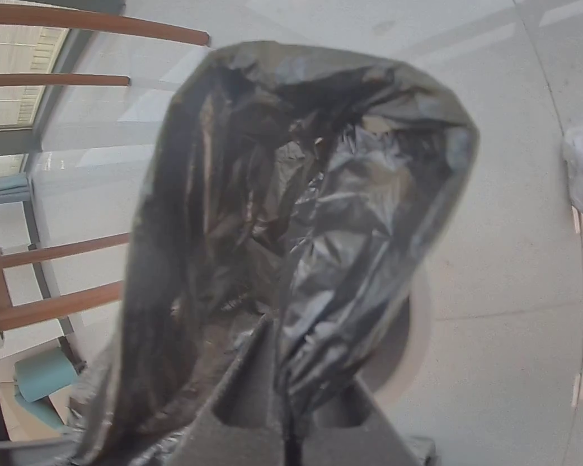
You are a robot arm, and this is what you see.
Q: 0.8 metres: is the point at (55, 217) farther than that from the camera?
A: yes
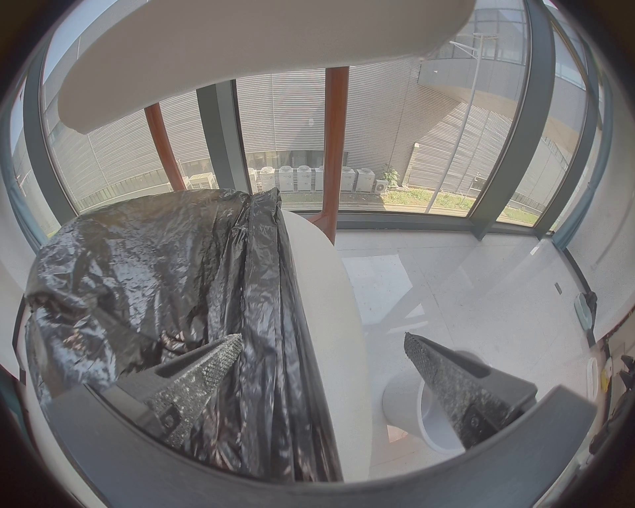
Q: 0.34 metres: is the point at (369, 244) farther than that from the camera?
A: yes
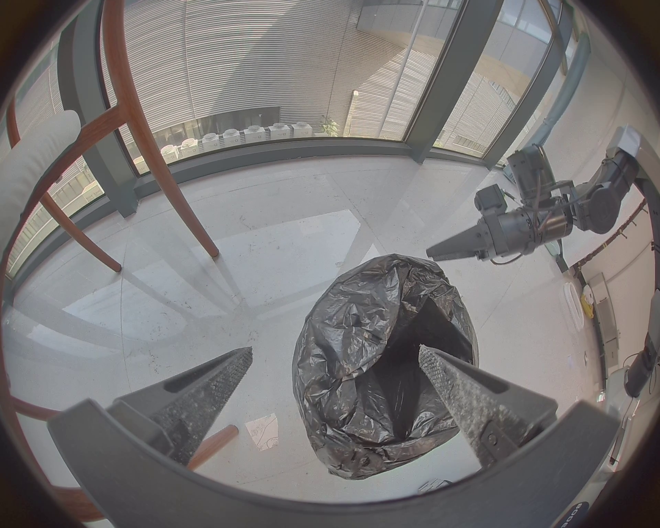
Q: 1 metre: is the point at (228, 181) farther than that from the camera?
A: no
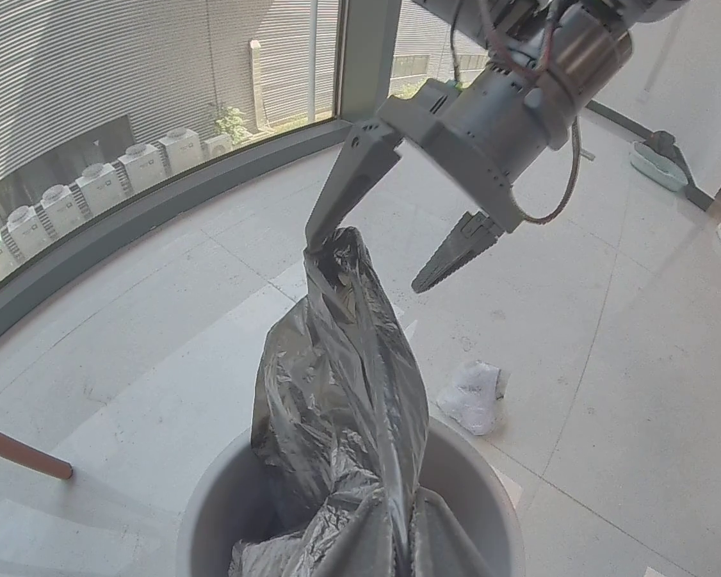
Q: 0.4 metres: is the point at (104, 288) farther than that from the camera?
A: yes
